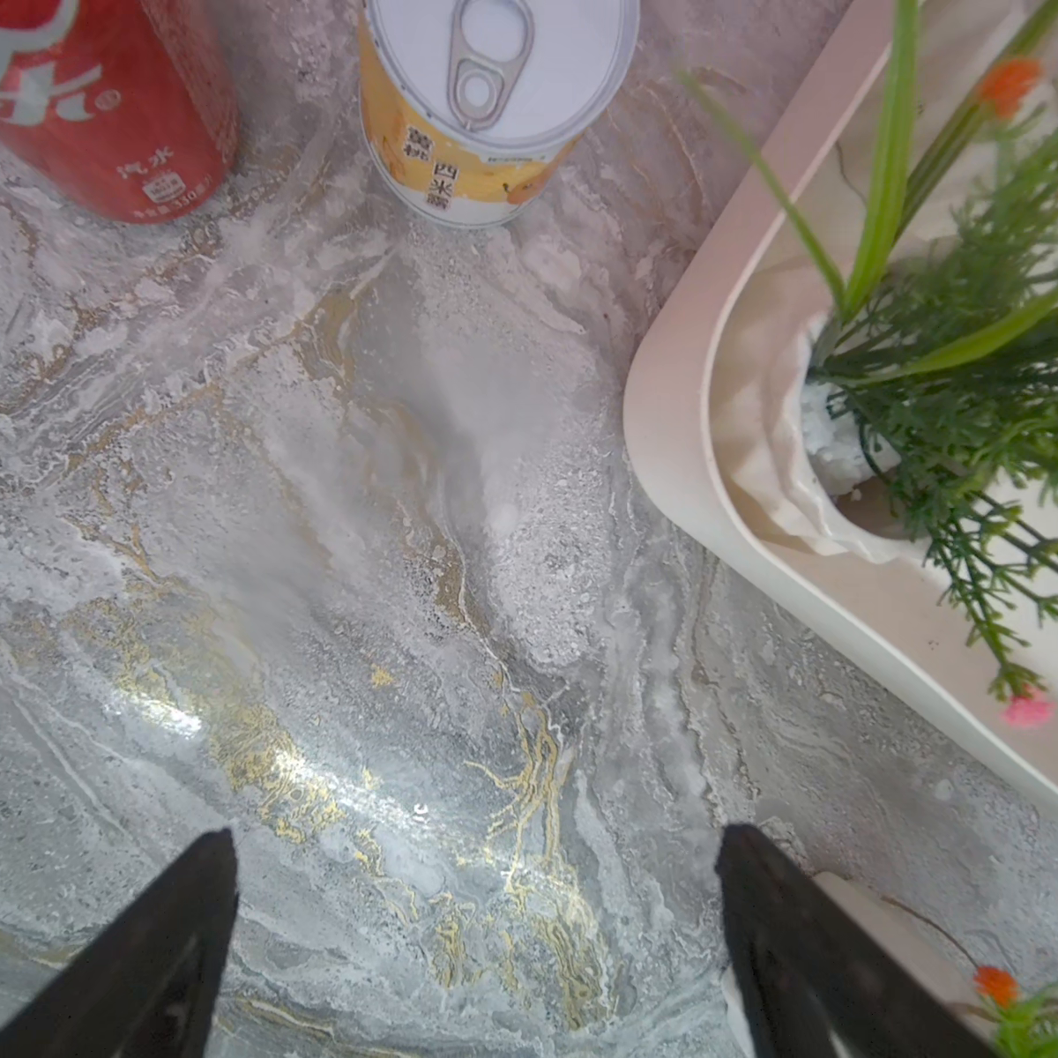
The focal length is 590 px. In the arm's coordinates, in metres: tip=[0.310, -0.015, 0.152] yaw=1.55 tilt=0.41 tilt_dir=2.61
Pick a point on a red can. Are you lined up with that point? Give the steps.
Red can: at (96, 82)
Where the gripper would land: (406, 617)
Error right in the picture ≈ -0.069 m
Error up in the picture ≈ 0.131 m
Picture right, in the arm's axes = (cos(yaw), sin(yaw)) = (cos(1.55), sin(1.55)) = (0.021, 1.000)
Picture up, in the arm's axes = (-sin(yaw), cos(yaw)) = (-1.000, 0.021)
Move = error right × picture right + error up × picture up = -0.069 × (0.021, 1.000) + 0.131 × (-1.000, 0.021) = (-0.132, -0.066) m
New position = tip + move = (0.310, -0.015) + (-0.132, -0.066) = (0.178, -0.081) m
Distance to move = √((-0.132)² + (-0.066)²) = 0.148 m
Lined up (within 0.02 m)? 0.148 ≥ 0.02, so no
